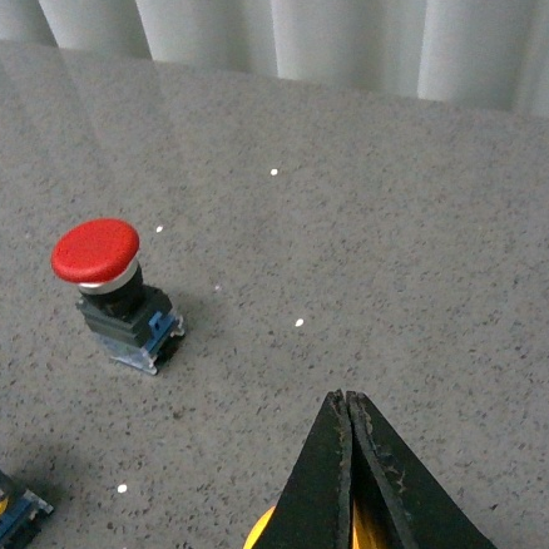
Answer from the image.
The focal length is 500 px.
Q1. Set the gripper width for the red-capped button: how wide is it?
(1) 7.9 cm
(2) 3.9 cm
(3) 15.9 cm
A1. (2) 3.9 cm

